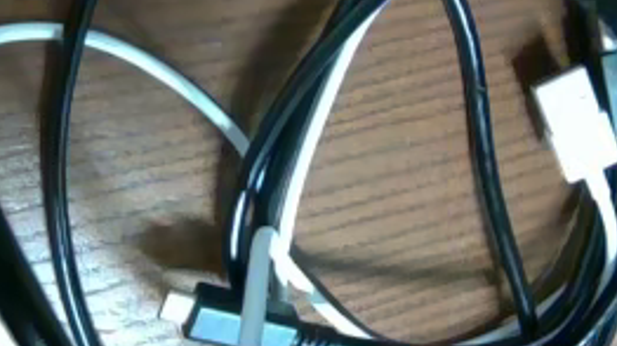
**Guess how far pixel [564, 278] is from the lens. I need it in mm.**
211 millimetres.

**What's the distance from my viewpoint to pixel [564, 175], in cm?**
20.2 centimetres.

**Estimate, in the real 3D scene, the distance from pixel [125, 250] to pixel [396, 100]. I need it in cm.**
6.9 centimetres.

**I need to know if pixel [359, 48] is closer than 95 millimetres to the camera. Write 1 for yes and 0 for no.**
0

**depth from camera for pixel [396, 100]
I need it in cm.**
17.5 centimetres.

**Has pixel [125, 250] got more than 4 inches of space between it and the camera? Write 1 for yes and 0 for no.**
1

